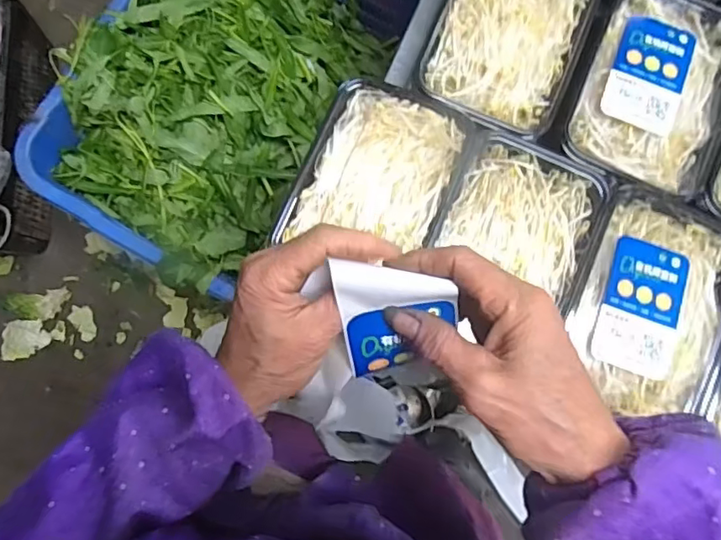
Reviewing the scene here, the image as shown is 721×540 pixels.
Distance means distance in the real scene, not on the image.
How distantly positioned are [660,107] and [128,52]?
0.644m

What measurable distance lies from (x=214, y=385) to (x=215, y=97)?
0.559 meters

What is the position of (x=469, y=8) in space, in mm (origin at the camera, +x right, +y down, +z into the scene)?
(95, -232, 483)

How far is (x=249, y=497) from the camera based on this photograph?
0.503m

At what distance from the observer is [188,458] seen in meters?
0.294

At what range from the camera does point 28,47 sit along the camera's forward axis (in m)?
1.080

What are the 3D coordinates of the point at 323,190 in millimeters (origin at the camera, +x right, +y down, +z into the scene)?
(-32, -68, 460)

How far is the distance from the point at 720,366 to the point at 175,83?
693 millimetres

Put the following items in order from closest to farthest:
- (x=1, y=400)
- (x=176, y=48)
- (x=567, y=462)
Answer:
(x=567, y=462) → (x=176, y=48) → (x=1, y=400)

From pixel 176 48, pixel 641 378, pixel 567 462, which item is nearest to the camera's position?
pixel 567 462

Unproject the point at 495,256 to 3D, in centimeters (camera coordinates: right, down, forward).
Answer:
(10.6, -1.3, 46.1)

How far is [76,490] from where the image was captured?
290mm

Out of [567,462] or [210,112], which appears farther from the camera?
[210,112]

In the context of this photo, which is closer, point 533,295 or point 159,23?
point 533,295

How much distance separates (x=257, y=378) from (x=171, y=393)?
51mm

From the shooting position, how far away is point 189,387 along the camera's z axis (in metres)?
0.290

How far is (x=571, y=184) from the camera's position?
1.569 ft

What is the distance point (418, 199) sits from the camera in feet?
1.505

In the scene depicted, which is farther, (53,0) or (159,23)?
(53,0)

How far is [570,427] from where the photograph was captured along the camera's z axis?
265 mm

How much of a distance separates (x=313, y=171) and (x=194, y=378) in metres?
0.226

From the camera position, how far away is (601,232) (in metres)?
0.467

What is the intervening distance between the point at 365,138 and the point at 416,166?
0.049 metres
